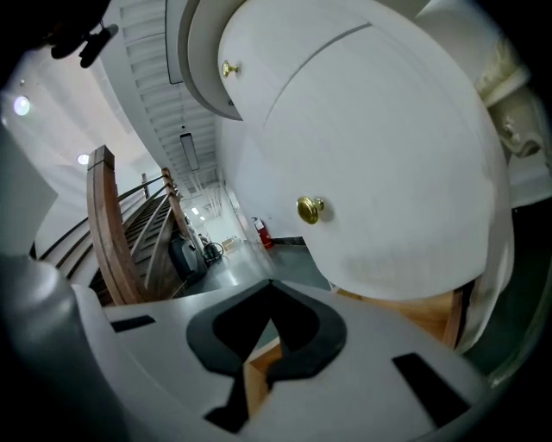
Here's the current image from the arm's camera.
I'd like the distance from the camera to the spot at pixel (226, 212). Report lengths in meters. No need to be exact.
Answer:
4.2
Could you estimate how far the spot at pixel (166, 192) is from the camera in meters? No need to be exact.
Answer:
2.3
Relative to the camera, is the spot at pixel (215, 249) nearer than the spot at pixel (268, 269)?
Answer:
nope
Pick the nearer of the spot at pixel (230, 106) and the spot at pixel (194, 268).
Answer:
spot at pixel (230, 106)
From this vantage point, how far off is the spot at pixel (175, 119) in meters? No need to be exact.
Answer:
1.6
